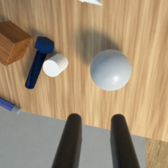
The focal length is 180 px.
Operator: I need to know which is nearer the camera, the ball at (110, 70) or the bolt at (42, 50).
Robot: The ball sits closer.
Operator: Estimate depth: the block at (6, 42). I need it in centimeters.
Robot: Roughly 18.1 cm.
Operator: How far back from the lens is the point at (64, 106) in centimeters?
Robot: Depth: 23.6 cm.
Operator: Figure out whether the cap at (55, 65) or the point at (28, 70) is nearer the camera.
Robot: Closer: the cap at (55, 65)
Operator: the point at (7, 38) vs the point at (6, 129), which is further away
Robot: The point at (6, 129) is the more distant one.
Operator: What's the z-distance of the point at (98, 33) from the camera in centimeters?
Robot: I'd estimate 17.8 cm.
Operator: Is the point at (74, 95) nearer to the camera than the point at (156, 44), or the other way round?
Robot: Should be the point at (156, 44).
